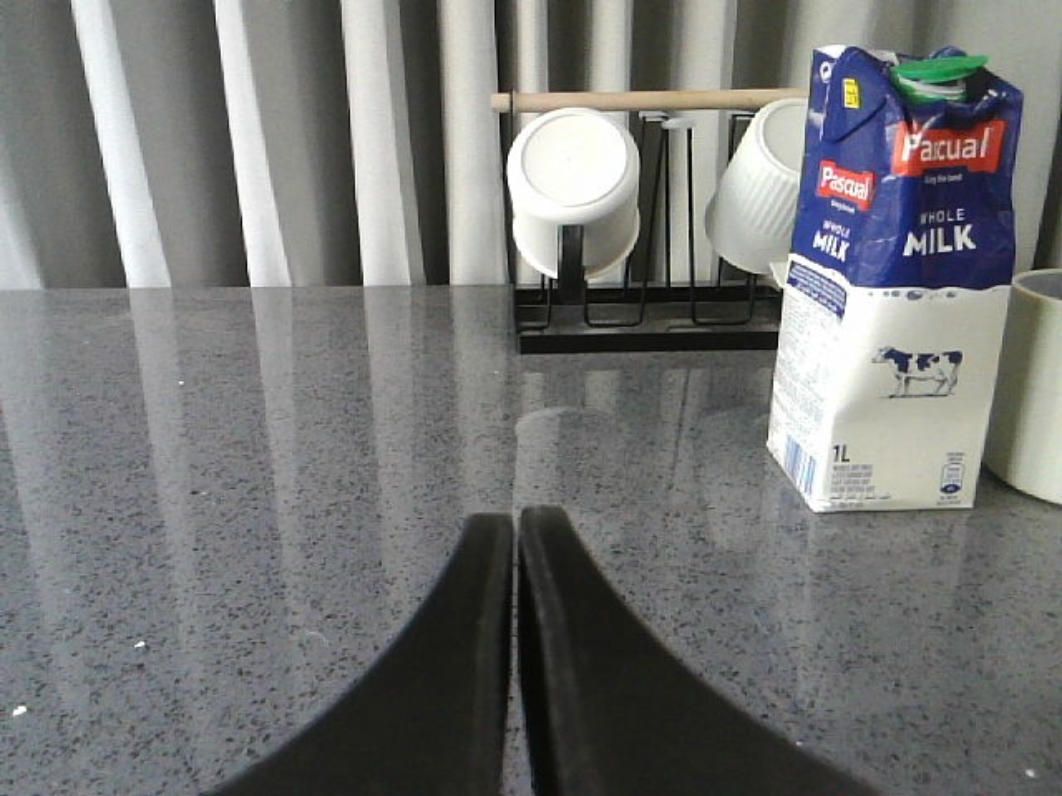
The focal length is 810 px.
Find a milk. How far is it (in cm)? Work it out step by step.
Location: (898, 282)
Opposite edges: (787, 270), (1008, 298)
Size in pixels = sqrt((1008 - 787)^2 + (298 - 270)^2) = 223 px
Physical size: about 9.6 cm
Depth = focal length * physical size / size in pixels = 810 * 9.6 / 223 = 34.9 cm
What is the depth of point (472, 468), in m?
0.420
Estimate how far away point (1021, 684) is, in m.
0.271
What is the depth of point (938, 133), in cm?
31.3
